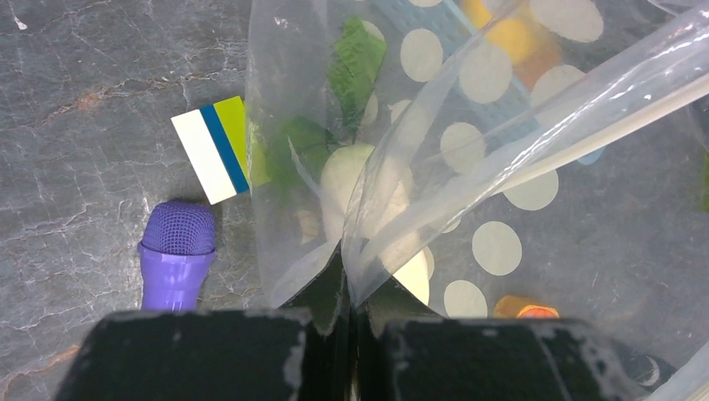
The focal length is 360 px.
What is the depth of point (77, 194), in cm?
24.8
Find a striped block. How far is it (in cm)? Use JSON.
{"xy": [210, 127], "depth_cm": 24.9}
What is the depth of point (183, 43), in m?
0.264
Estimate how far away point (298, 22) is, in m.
0.288
